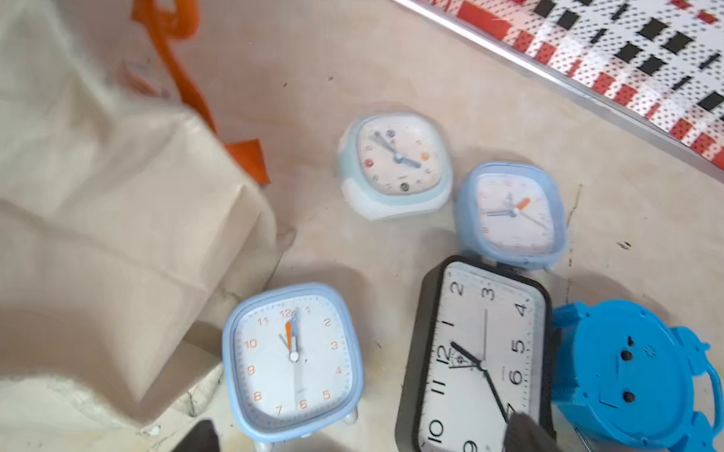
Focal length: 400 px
straight-line distance the surface at x=652, y=442 to the surface at x=520, y=11 ... 43.5 cm
the black rectangular clock depth ... 31.1 cm
viewer distance to the surface at x=285, y=23 ... 43.4 cm
the light-blue square alarm clock at x=294, y=361 depth from viewpoint ... 28.1 cm
